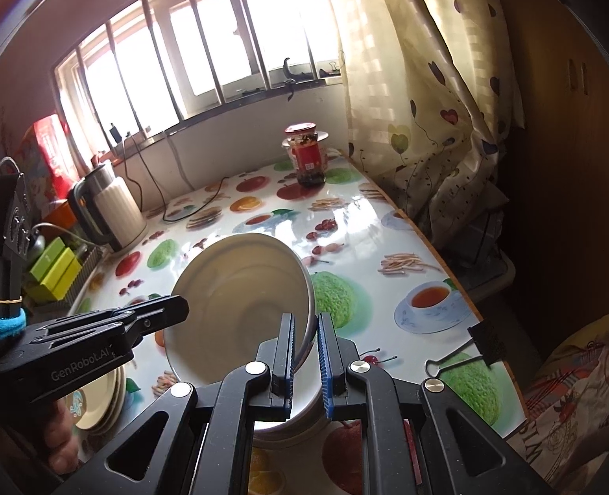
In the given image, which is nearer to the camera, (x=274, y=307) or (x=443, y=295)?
(x=274, y=307)

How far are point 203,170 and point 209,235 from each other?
339 millimetres

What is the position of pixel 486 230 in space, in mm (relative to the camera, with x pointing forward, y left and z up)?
(555, -524, 55)

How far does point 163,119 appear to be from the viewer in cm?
58.6

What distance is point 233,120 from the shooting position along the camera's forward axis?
619 mm

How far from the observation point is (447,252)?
0.62 meters

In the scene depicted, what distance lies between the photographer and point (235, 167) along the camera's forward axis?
70.2cm

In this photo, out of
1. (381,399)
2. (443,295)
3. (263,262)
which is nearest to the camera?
(381,399)

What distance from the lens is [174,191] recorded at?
0.71 m

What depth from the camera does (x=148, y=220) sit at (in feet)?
2.08

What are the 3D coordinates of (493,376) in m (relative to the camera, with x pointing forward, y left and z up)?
(0.160, -0.189, -0.126)

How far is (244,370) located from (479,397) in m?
0.23

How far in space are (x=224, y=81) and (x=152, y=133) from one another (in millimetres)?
279

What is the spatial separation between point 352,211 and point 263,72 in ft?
1.64

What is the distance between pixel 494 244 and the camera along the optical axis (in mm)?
550

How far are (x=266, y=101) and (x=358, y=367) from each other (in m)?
0.71

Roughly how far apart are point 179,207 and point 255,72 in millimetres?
485

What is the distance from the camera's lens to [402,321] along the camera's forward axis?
24.3 cm

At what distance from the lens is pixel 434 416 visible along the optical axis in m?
0.05

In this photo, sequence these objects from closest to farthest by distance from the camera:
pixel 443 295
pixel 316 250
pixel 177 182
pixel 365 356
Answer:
pixel 365 356
pixel 443 295
pixel 316 250
pixel 177 182

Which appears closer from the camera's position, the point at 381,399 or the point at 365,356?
the point at 381,399

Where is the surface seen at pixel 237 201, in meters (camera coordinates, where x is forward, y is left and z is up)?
(0.558, 0.160, 0.111)
